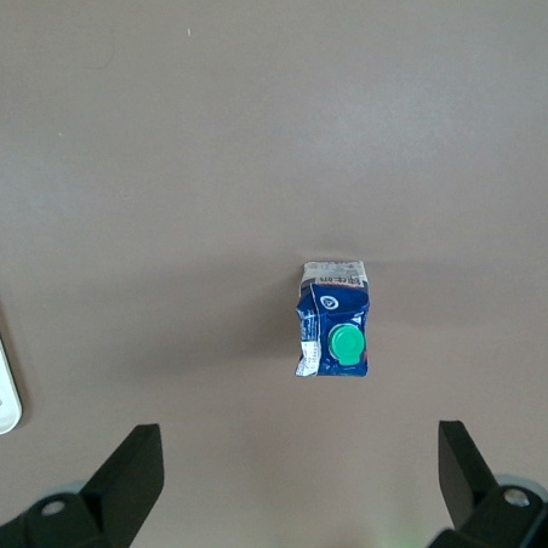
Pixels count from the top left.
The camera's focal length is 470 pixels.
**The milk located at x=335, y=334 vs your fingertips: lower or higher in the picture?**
higher

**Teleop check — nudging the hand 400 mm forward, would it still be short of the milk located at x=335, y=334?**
no

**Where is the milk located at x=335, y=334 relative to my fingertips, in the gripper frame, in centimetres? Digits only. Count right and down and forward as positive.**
[+1.7, +3.6, +24.9]

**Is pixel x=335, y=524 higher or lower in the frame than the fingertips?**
lower

